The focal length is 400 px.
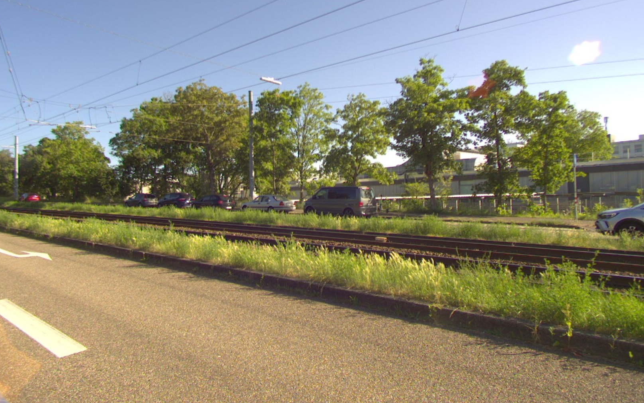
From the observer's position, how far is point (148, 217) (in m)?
23.2

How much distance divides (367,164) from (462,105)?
1236 centimetres

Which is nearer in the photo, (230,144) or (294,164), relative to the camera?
(294,164)

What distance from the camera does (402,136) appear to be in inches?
1015

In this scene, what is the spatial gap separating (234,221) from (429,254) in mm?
11412

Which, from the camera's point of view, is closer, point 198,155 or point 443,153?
point 443,153

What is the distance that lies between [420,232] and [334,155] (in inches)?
889

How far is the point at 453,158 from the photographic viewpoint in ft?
80.2

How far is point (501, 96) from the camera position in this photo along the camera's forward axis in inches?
986

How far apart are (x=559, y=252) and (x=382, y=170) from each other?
25777mm

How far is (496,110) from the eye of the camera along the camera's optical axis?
90.1 feet

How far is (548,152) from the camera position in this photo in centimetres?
2538

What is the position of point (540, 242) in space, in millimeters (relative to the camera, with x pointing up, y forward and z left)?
(-1064, 11137, -5831)

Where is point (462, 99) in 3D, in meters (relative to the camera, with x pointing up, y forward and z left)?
(6.34, 25.72, -8.92)

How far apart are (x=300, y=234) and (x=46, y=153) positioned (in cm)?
6136

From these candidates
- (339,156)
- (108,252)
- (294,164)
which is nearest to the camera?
(108,252)

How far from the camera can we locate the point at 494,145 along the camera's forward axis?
92.2 feet

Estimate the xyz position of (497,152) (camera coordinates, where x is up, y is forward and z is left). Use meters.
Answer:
(3.27, 27.67, -11.80)

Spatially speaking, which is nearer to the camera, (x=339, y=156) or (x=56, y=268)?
(x=56, y=268)

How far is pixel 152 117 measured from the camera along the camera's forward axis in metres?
47.7

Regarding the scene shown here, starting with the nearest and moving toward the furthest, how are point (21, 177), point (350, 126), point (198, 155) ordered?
point (350, 126) < point (198, 155) < point (21, 177)

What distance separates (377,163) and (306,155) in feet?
30.0

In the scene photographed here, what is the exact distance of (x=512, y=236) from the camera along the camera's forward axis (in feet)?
39.0
